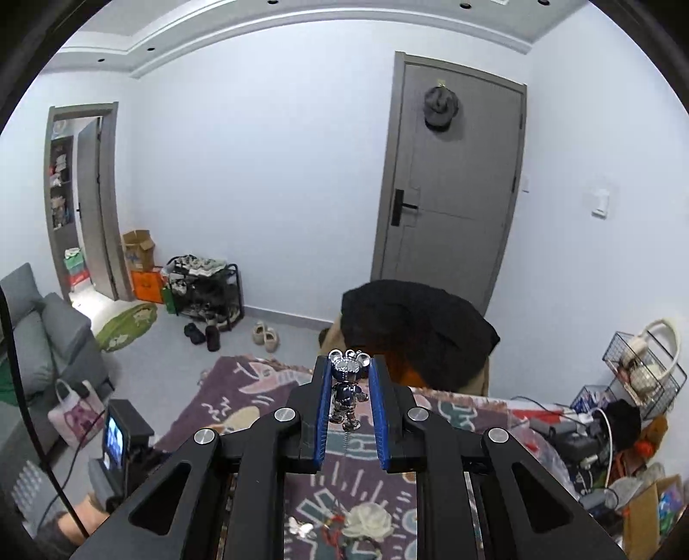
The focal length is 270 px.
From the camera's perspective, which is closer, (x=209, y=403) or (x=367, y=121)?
(x=209, y=403)

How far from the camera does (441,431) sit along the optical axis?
0.069m

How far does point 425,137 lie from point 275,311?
5.547ft

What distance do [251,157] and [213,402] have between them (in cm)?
162.0

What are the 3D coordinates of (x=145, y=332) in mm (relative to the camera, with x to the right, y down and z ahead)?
(-1731, 305, 1761)

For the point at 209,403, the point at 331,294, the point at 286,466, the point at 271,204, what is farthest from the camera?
the point at 331,294

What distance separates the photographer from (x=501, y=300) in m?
1.549

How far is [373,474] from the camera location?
43.2 cm

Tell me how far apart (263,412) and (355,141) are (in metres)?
1.537

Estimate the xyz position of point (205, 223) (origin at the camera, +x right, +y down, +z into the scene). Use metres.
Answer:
(-1.131, -0.579, 1.828)

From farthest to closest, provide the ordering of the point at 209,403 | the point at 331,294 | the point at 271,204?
the point at 331,294 → the point at 271,204 → the point at 209,403

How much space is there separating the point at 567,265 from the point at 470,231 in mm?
787

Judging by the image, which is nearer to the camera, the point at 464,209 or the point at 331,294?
the point at 464,209

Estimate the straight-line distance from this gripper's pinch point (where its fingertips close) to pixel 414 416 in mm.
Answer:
56

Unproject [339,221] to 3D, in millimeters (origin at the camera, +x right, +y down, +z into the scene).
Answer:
(-59, -495, 1698)

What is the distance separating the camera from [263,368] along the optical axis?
25.44 inches

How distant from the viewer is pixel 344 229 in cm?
171.9

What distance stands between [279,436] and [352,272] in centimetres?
179.7

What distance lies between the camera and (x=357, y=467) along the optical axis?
44.6 centimetres

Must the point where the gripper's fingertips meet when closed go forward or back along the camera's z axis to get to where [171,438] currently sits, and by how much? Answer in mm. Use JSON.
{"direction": "forward", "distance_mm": 281}

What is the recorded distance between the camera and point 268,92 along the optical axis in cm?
133.1

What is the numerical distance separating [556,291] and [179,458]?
53.10 inches

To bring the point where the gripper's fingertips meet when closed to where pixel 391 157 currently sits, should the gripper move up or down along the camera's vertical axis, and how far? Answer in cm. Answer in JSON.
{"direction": "up", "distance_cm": 88.1}

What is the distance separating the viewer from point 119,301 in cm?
207.0

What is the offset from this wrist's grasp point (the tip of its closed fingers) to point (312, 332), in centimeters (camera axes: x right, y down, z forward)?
(-28.1, 24.5, 193.5)

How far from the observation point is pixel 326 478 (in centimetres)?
41.8
